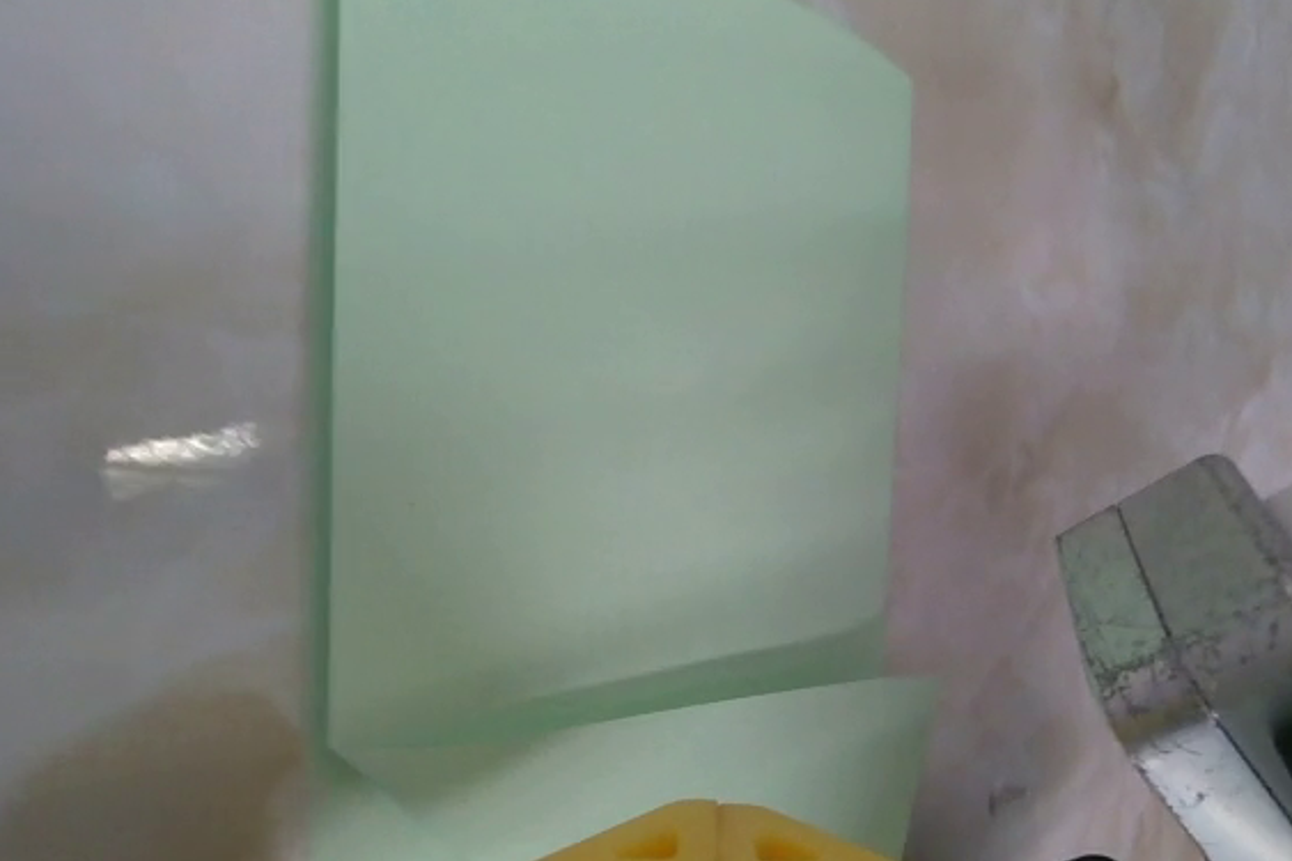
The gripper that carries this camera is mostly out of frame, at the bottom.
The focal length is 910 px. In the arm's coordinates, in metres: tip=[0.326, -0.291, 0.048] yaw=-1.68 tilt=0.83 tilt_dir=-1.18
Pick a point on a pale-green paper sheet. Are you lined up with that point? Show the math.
Pale-green paper sheet: pixel (623, 173)
Spot straight below the gripper: (548, 765)
Gap right in the picture ~ 0.012 m
Gap up in the picture ~ 0.076 m
Picture right, in the arm's axes = (cos(yaw), sin(yaw)) = (cos(-1.68), sin(-1.68)) = (-0.109, -0.994)
Picture up, in the arm's axes = (-sin(yaw), cos(yaw)) = (0.994, -0.109)
Move = gap right * picture right + gap up * picture up = 0.012 * (-0.109, -0.994) + 0.076 * (0.994, -0.109) = (0.074, -0.020) m
Goal = tip + move = (0.326, -0.291) + (0.074, -0.020) = (0.400, -0.311) m
Length of the move = sqrt(0.074**2 + (-0.020)**2) = 0.077 m
Lined up (within 0.02 m)? 0.077 >= 0.02, so no
